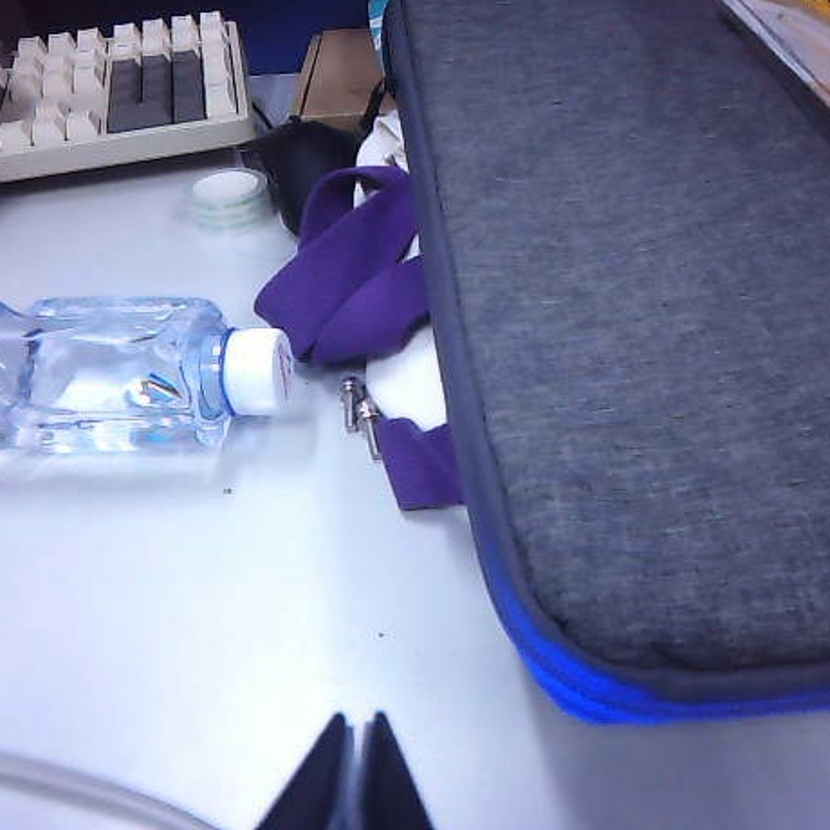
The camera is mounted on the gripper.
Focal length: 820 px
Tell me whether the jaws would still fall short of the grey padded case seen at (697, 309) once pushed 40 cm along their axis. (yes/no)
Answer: no
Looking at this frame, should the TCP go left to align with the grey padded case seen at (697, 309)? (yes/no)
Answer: no
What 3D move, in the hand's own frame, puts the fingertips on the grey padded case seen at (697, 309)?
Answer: 8.6 cm right, then 2.7 cm down, then 16.7 cm forward
